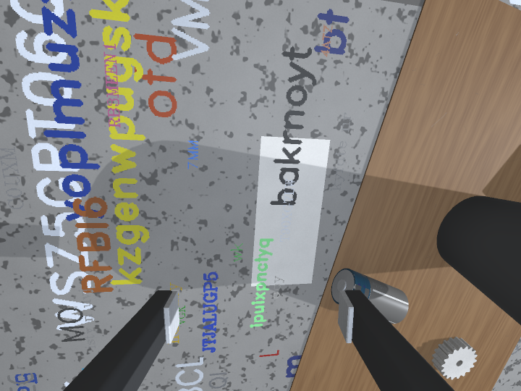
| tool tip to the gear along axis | 9.2cm |
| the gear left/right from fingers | 16.9cm right |
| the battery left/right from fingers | 8.1cm right |
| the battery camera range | 20.6cm |
